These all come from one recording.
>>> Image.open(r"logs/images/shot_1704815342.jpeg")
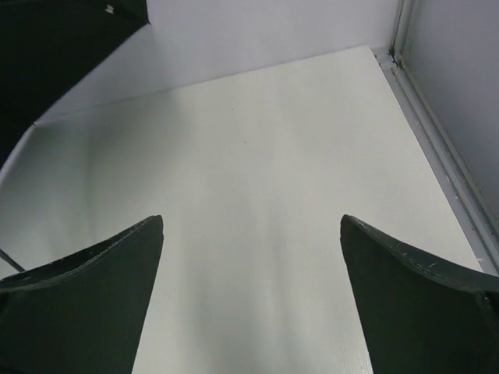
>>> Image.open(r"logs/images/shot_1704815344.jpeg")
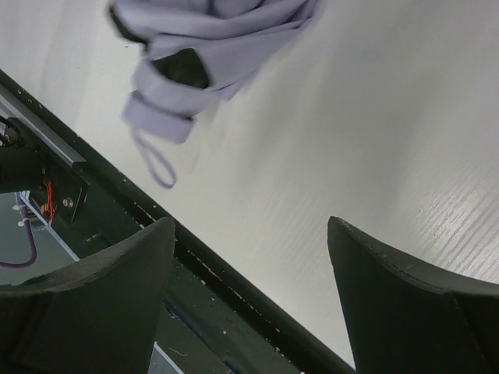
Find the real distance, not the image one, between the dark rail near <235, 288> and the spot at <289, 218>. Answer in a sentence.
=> Measured in 3D, the distance from the dark rail near <235, 288> to the spot at <289, 218> is 104 millimeters.
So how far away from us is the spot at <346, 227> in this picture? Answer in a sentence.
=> The distance from the camera to the spot at <346, 227> is 124 millimeters.
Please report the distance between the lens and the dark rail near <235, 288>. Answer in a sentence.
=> Seen from the camera, the dark rail near <235, 288> lies at a depth of 333 millimeters.
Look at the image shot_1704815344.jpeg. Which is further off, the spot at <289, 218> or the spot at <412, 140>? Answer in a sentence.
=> Of the spot at <289, 218> and the spot at <412, 140>, the one with the larger depth is the spot at <289, 218>.
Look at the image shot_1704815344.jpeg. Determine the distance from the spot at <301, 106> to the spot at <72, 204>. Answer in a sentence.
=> As the crow flies, the spot at <301, 106> to the spot at <72, 204> is 344 millimeters.
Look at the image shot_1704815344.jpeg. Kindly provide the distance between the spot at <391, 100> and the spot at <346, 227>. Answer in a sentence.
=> The real-world distance between the spot at <391, 100> and the spot at <346, 227> is approximately 164 millimeters.
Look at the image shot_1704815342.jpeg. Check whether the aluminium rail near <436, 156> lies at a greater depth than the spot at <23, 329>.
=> Yes
